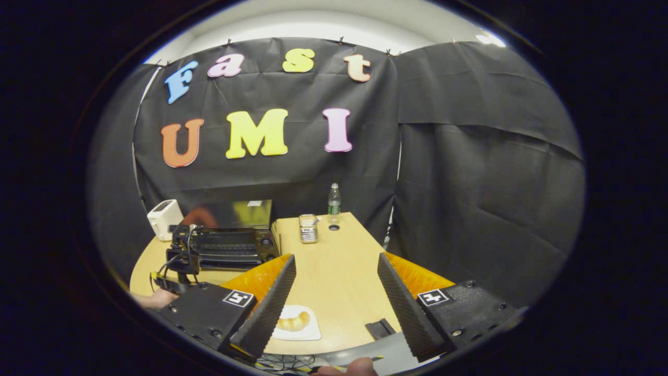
Estimate, in the real 3D scene, the distance from point (428, 234) to point (344, 183).
Options: 0.960 m | 0.644 m
0.644 m

Give an estimate of the distance between point (321, 73) and point (220, 138).
Options: 1.113 m | 0.747 m
0.747 m

What's the spatial distance between point (474, 160) and point (371, 271)?
Options: 1.490 m | 0.710 m | 6.560 m | 3.127 m
0.710 m

What's the depth of point (428, 234) in this frame?
Options: 1.512 m | 0.503 m | 0.290 m | 0.872 m
0.872 m

Which one is more distant from the lens: point (474, 160) or point (270, 115)?
Options: point (270, 115) | point (474, 160)
point (270, 115)

